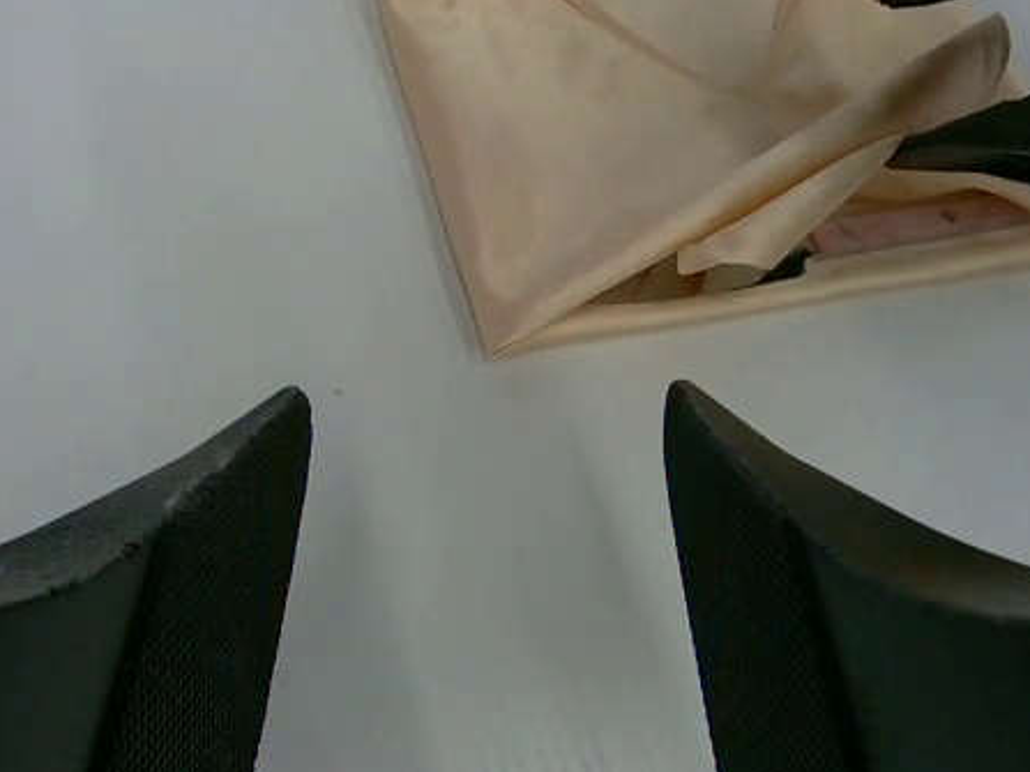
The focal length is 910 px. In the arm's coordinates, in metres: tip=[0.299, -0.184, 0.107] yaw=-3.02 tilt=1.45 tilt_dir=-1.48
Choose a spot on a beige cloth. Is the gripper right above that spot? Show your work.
Beige cloth: at (655, 70)
Spot straight below the gripper: (395, 565)
Gap right in the picture ≈ 0.086 m
Gap up in the picture ≈ 0.183 m
Picture right, in the arm's axes = (cos(yaw), sin(yaw)) = (cos(-3.02), sin(-3.02)) = (-0.993, -0.121)
Picture up, in the arm's axes = (-sin(yaw), cos(yaw)) = (0.121, -0.993)
Move = gap right · picture right + gap up · picture up = 0.086 · (-0.993, -0.121) + 0.183 · (0.121, -0.993) = (-0.063, -0.192) m
New position = tip + move = (0.299, -0.184) + (-0.063, -0.192) = (0.236, -0.376) m
Distance to move = √((-0.063)² + (-0.192)²) = 0.202 m
Lined up (within 0.02 m)? 0.202 ≥ 0.02, so no
